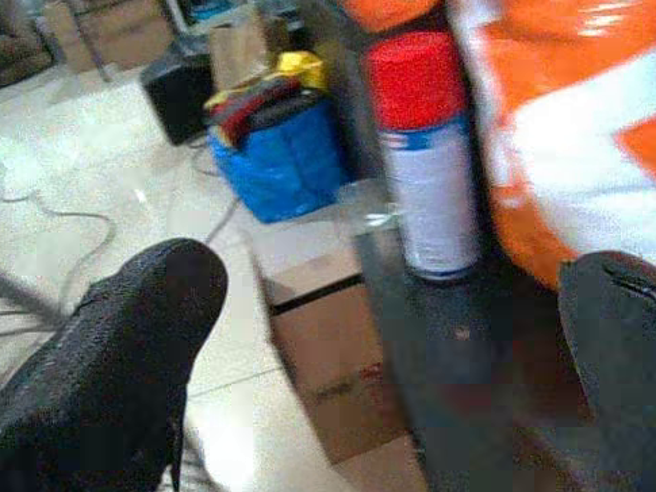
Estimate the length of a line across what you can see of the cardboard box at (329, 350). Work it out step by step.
True size ≈ 35.2 cm
Opposite edges: (304, 264), (360, 454)
Apparent size = √((360 − 304)² + (454 − 264)²) = 198 px
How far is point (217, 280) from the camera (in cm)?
9.9
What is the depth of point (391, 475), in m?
0.921
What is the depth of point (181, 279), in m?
0.087
